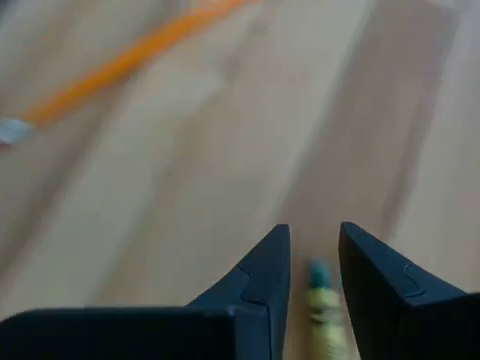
the orange pencil horizontal side vs hand = left
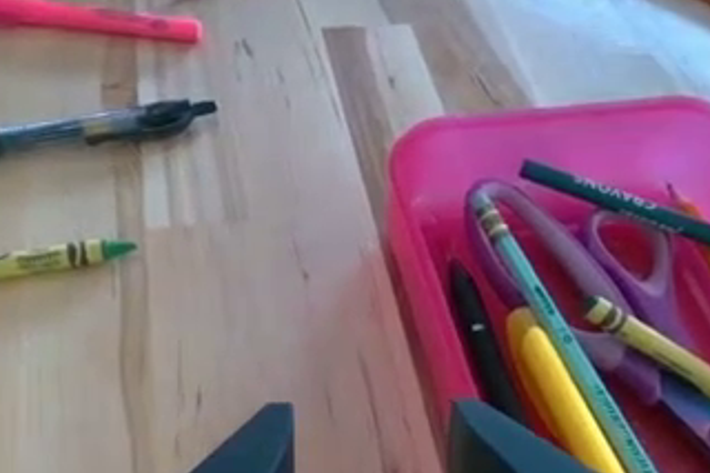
the black pen located at (160, 118) horizontal side vs hand = left
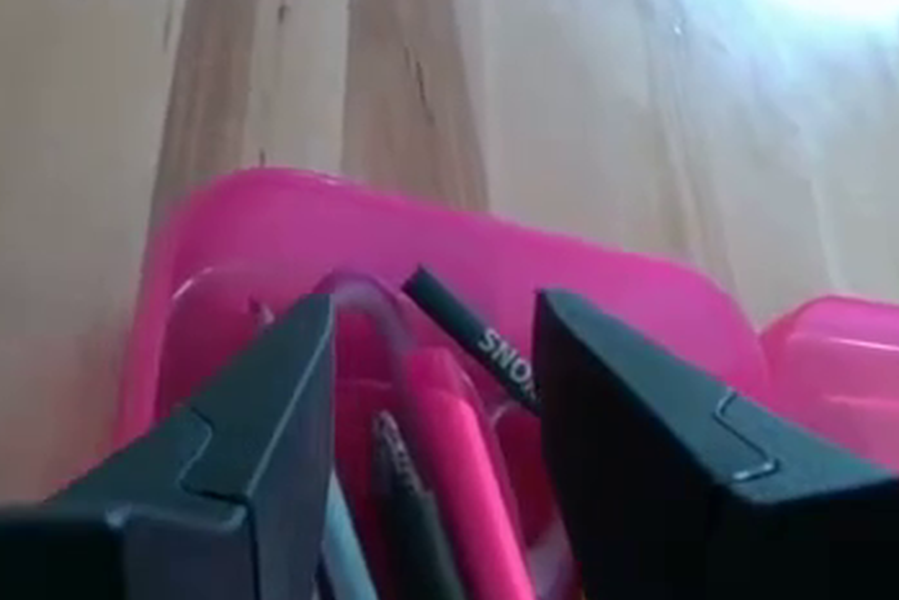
the black pen located at (464, 333) horizontal side vs hand = right
